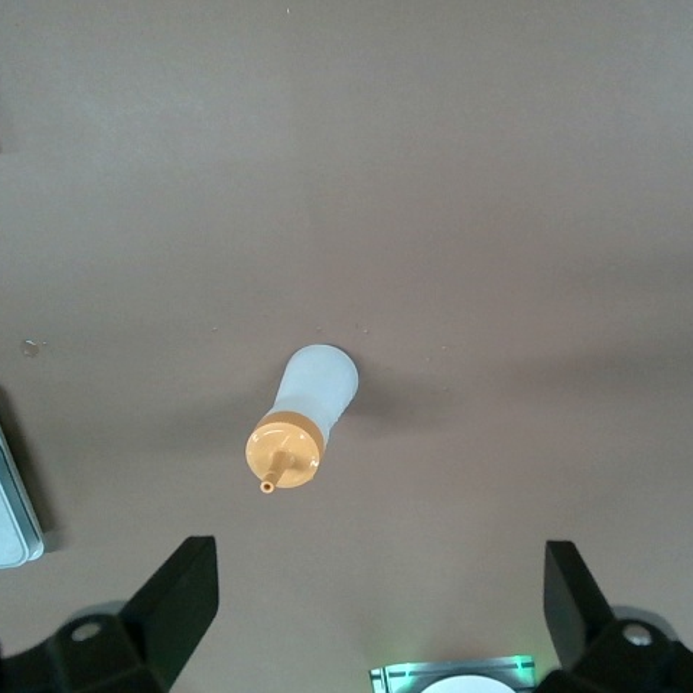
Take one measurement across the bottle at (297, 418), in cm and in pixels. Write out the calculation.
Real span ≈ 4.7 cm
Edges: (273, 406), (329, 434)
Apparent span = √((329 − 273)² + (434 − 406)²) = 63 px
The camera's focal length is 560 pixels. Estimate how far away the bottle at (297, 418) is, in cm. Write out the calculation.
Distance = focal length × real span ÷ apparent span = 560 × 4.7 ÷ 63 = 41.8 cm
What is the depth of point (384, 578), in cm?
62.1
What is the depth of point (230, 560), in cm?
61.6
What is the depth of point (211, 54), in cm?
45.9
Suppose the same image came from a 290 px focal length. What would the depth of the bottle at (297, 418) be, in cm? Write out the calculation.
Distance = focal length × real span ÷ apparent span = 290 × 4.7 ÷ 63 = 21.6 cm
